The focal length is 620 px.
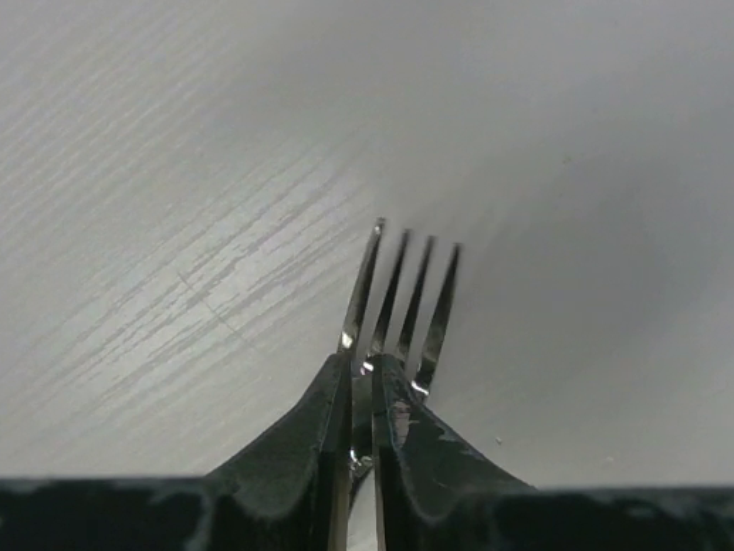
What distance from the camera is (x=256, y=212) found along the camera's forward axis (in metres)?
0.17

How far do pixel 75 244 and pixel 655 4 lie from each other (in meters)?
0.17

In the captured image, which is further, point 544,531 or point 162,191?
point 162,191

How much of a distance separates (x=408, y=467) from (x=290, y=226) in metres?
0.10

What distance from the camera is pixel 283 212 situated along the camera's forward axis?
0.16 metres

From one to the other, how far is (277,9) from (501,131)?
2.62 inches

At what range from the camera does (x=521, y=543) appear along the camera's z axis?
31mm

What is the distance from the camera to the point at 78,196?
16.8cm

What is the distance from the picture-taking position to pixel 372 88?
0.528 ft

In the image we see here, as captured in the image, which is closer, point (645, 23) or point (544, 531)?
point (544, 531)

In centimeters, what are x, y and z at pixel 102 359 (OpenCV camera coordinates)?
(-7.4, 2.4, 17.1)

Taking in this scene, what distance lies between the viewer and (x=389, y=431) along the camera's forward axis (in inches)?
3.72

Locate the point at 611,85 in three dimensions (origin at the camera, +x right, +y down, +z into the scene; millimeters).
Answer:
(62, -48, 157)

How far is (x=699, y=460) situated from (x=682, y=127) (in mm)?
88

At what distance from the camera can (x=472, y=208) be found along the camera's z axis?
0.529ft

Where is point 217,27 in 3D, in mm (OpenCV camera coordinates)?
(-39, -65, 162)

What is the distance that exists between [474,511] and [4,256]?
0.18 meters

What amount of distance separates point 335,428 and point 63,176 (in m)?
0.12

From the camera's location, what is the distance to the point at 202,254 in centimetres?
16.7

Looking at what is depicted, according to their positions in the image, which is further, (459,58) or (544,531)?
(459,58)

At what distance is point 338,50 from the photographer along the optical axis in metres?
0.16
